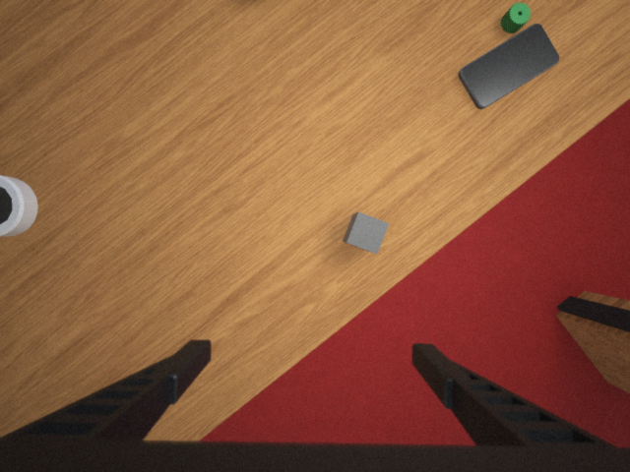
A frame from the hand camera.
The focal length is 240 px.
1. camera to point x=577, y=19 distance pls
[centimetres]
36.9cm
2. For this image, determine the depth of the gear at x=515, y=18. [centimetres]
35.1cm
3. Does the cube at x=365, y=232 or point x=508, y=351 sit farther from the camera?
Point x=508, y=351
